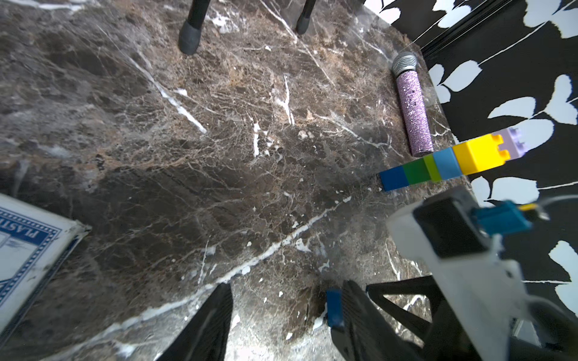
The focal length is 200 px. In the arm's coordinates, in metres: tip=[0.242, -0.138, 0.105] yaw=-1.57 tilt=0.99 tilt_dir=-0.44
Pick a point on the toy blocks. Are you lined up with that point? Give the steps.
Toy blocks: pixel (437, 162)
Going straight down, the gripper lands at: (222, 278)
Gap right in the image ≈ 0.204 m
Gap up in the image ≈ 0.110 m
Image right, in the arm's axes = (cos(yaw), sin(yaw)) = (cos(-1.57), sin(-1.57)) = (0.001, -1.000)
Image up, in the arm's axes = (-sin(yaw), cos(yaw)) = (1.000, 0.001)
Move = gap right × image right + gap up × image up = 0.204 × (0.001, -1.000) + 0.110 × (1.000, 0.001) = (0.110, -0.204) m
Target = tip + move = (0.242, -0.138) + (0.110, -0.204) = (0.352, -0.342) m
Length of the move = √(0.110² + (-0.204)²) = 0.232 m
Lined up (within 0.02 m)? 0.232 ≥ 0.02, so no
